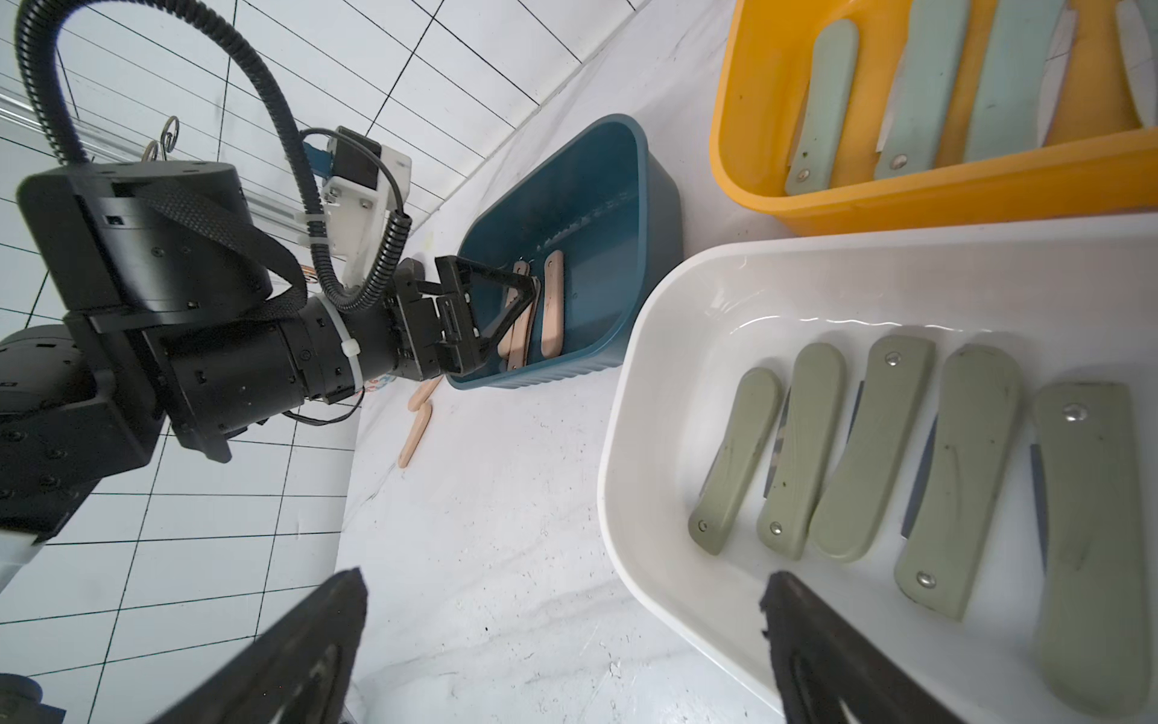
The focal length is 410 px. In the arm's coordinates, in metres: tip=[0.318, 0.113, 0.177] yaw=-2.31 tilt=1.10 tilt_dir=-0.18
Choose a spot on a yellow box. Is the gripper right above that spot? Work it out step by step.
Yellow box: pixel (939, 189)
Where the gripper would land: (802, 567)
Gap right in the image ≈ 0.089 m
Gap up in the image ≈ 0.118 m
Image right, in the arm's axes = (cos(yaw), sin(yaw)) = (cos(-2.31), sin(-2.31)) = (-0.674, -0.739)
Image up, in the arm's axes = (-sin(yaw), cos(yaw)) = (0.739, -0.674)
Move = gap right × image right + gap up × image up = 0.089 × (-0.674, -0.739) + 0.118 × (0.739, -0.674) = (0.027, -0.145) m
New position = tip + move = (0.318, 0.113) + (0.027, -0.145) = (0.345, -0.032) m
Length of the move = √(0.027² + (-0.145)²) = 0.147 m
Lined up (within 0.02 m)? 0.147 ≥ 0.02, so no
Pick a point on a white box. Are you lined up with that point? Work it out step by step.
White box: pixel (631, 401)
Where the gripper would land: (802, 567)
Gap right in the image ≈ -0.054 m
Gap up in the image ≈ 0.078 m
Image right, in the arm's axes = (cos(yaw), sin(yaw)) = (cos(-2.31), sin(-2.31)) = (-0.674, -0.739)
Image up, in the arm's axes = (-sin(yaw), cos(yaw)) = (0.739, -0.674)
Move = gap right × image right + gap up × image up = -0.054 × (-0.674, -0.739) + 0.078 × (0.739, -0.674) = (0.094, -0.013) m
New position = tip + move = (0.318, 0.113) + (0.094, -0.013) = (0.412, 0.100) m
Length of the move = √(0.094² + (-0.013)²) = 0.095 m
Lined up (within 0.02 m)? 0.095 ≥ 0.02, so no
